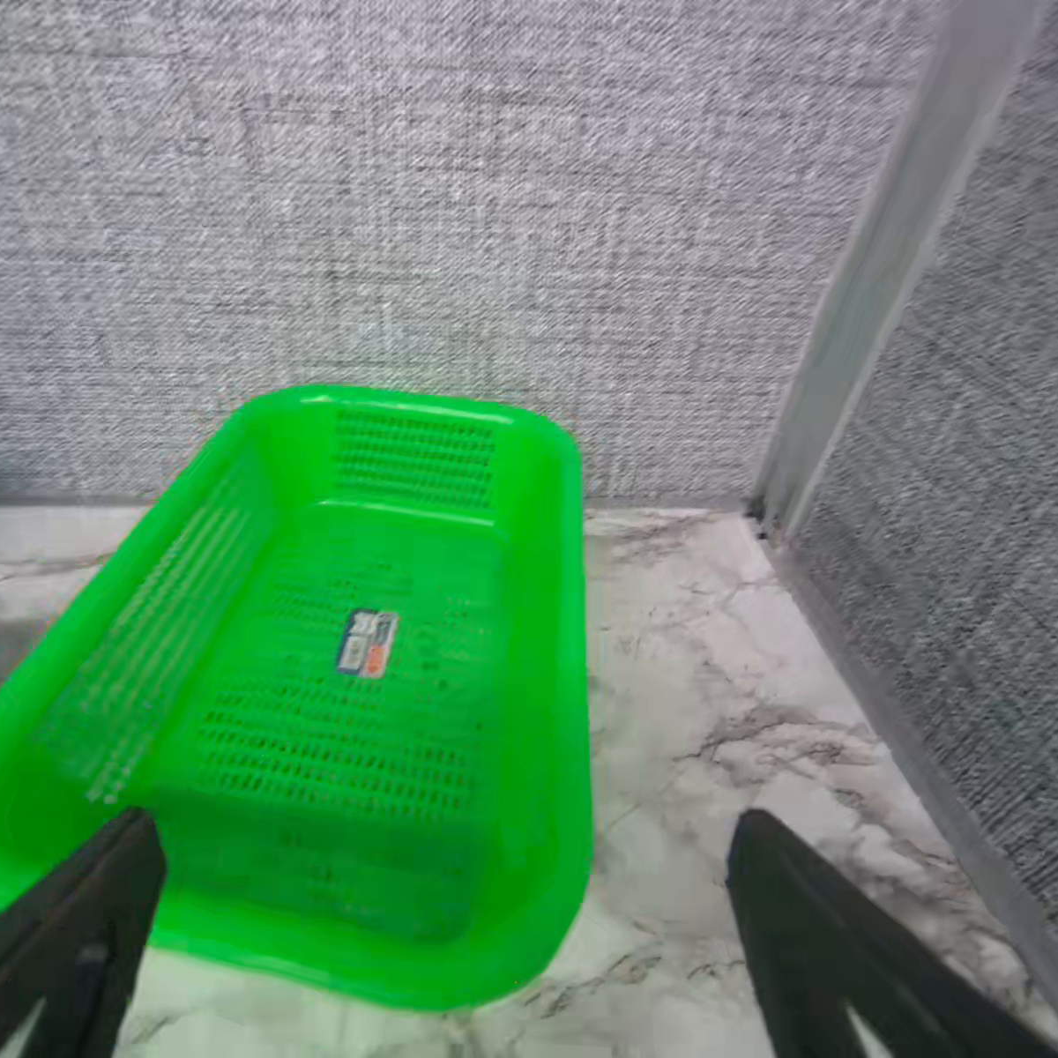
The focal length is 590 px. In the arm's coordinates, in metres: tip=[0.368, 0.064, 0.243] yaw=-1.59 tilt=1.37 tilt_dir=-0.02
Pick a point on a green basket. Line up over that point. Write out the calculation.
Green basket: at (547, 686)
Going straight down, the gripper lands: below the image
Gap right in the image ≈ 0.048 m
Gap up in the image ≈ 0.142 m
Image right, in the arm's axes = (cos(yaw), sin(yaw)) = (cos(-1.59), sin(-1.59)) = (-0.019, -1.000)
Image up, in the arm's axes = (-sin(yaw), cos(yaw)) = (1.000, -0.019)
Move = gap right × image right + gap up × image up = 0.048 × (-0.019, -1.000) + 0.142 × (1.000, -0.019) = (0.141, -0.051) m
Target = tip + move = (0.368, 0.064) + (0.141, -0.051) = (0.509, 0.013) m
Length of the move = √(0.141² + (-0.051)²) = 0.150 m
Already lined up (within 0.02 m)? 0.150 ≥ 0.02, so no
